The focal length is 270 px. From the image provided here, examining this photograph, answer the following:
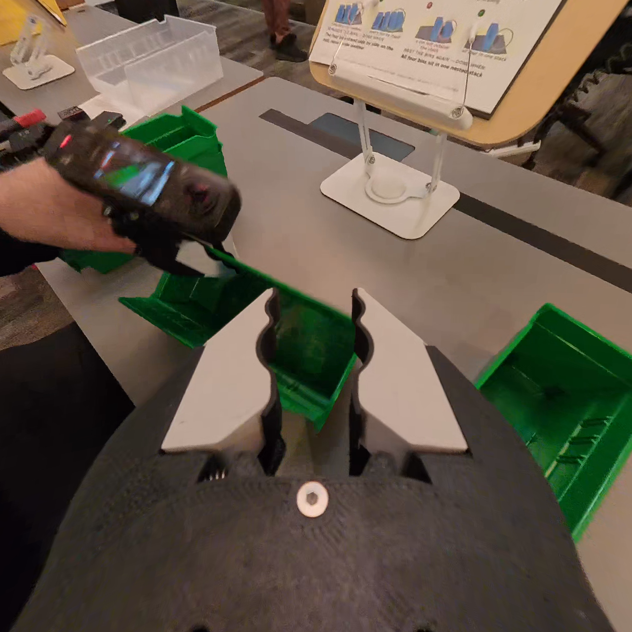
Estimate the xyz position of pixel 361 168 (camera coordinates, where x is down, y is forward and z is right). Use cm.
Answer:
(-30.2, 54.2, 9.3)

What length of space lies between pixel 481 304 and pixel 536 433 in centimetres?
17.1

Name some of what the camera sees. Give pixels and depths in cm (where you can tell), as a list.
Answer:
- tan board [533,99]: 28.0 cm
- small clear holder [31,44]
- clear plastic bin [150,58]
- white stand [389,195]: 49.0 cm
- printed instruction sheet [427,37]: 32.0 cm

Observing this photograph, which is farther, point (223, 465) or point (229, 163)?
point (229, 163)

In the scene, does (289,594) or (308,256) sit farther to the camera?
(308,256)

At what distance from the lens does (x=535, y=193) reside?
1.585 feet

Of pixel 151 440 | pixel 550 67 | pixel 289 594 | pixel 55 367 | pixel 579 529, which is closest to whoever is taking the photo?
pixel 289 594

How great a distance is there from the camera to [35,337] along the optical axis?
3.840 ft

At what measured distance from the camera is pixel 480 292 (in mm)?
391

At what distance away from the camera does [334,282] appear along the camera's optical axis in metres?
0.413

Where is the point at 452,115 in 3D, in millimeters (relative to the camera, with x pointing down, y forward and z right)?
(-232, 307, 158)

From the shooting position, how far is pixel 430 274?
41.0 cm

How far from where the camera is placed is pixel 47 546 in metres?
0.271

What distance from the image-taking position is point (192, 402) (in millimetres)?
72

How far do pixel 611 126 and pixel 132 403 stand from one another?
285.6 centimetres

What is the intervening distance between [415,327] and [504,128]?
248mm

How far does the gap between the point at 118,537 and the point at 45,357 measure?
0.492 m

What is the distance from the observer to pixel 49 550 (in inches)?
10.60
